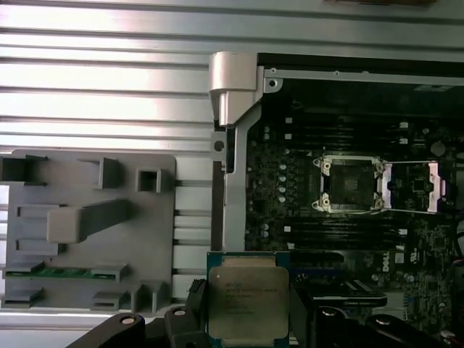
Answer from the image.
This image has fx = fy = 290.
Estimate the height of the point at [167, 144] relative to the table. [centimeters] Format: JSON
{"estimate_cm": 0.0}
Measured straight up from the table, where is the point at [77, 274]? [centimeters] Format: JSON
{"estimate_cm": 2.1}
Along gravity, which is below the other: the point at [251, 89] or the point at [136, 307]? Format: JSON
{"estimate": "point at [136, 307]"}
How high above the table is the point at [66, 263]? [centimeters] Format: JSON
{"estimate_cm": 0.0}
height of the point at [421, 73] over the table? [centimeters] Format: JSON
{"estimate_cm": 16.9}
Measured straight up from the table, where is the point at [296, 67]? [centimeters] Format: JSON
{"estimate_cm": 16.9}
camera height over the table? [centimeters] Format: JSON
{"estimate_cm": 38.8}
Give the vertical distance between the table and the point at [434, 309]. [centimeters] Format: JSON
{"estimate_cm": 1.6}
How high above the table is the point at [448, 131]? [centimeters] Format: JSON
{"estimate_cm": 1.9}
